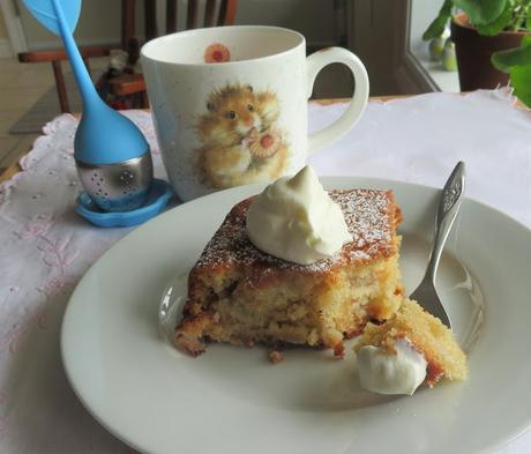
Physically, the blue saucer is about 50 mm in length.
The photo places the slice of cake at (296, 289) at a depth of 359 mm.
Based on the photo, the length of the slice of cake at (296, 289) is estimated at 97 mm.
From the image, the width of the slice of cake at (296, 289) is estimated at 69 mm.
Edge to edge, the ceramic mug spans 79 mm.
